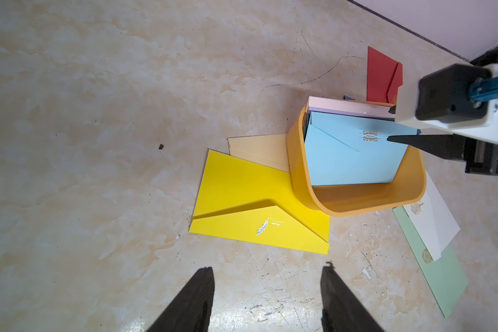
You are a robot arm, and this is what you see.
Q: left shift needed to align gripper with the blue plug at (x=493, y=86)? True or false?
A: False
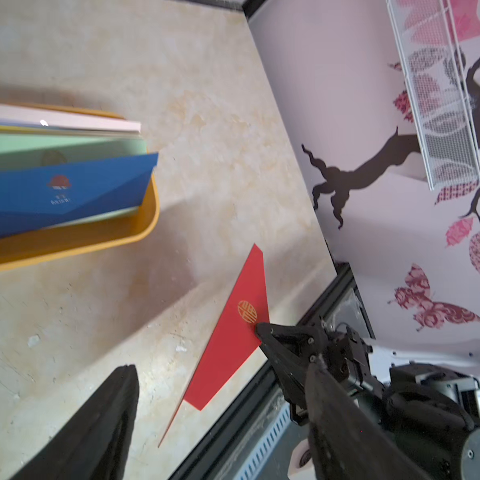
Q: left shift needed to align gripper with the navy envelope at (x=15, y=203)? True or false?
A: True
